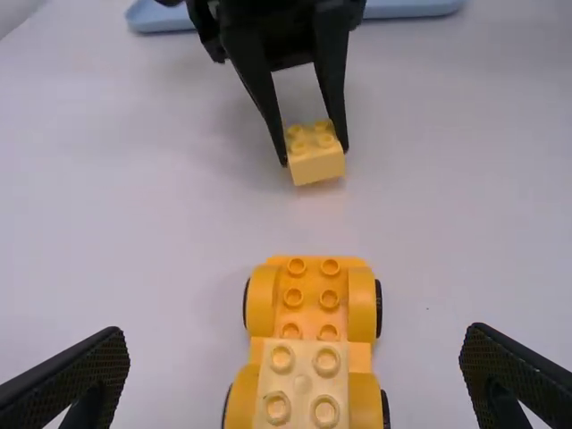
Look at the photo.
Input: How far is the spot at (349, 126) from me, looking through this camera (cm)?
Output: 26.3cm
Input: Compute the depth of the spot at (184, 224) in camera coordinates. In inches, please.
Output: 8.7in
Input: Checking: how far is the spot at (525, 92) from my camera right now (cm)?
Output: 26.8cm
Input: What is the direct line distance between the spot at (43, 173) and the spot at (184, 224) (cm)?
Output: 13.7cm
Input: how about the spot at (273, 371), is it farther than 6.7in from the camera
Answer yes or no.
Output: no
